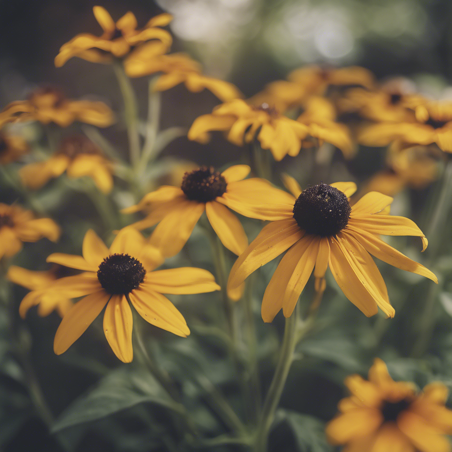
The distance from the camera to the textured flower disc seen at (322, 210) is 16 centimetres.
The distance from the camera to the green leaf seen at (116, 397) is 19 centimetres.
The distance from the camera to the yellow flower seen at (325, 246) is 16 centimetres.
The distance from the camera to the yellow petal seen at (390, 254) is 16 centimetres.
The distance from the camera to the green stem seen at (129, 113) is 24 centimetres.
The distance from the camera to the spot at (208, 282) is 18 centimetres.
From where the picture was taken, the spot at (90, 309) is about 17 centimetres away.
From the yellow petal seen at (390, 254) to the green stem seen at (129, 113) it is 14 centimetres.
